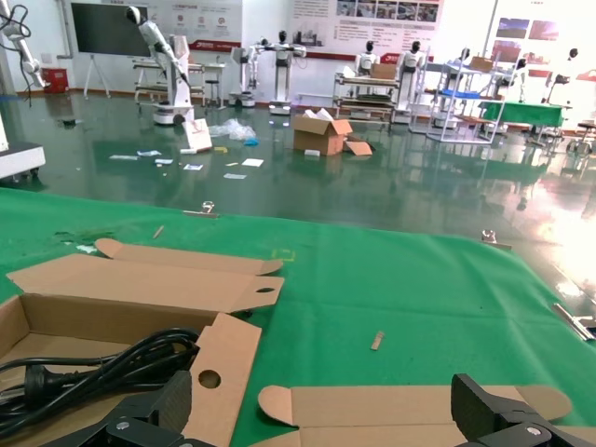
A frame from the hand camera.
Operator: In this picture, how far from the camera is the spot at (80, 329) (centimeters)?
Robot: 40.9 cm
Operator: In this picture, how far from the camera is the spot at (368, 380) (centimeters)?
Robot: 38.8 cm
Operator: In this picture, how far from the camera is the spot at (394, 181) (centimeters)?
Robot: 348.7 cm
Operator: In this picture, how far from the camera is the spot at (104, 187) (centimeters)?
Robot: 286.5 cm
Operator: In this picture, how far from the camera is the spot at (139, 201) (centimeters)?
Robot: 267.5 cm
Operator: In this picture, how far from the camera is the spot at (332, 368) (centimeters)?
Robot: 40.2 cm
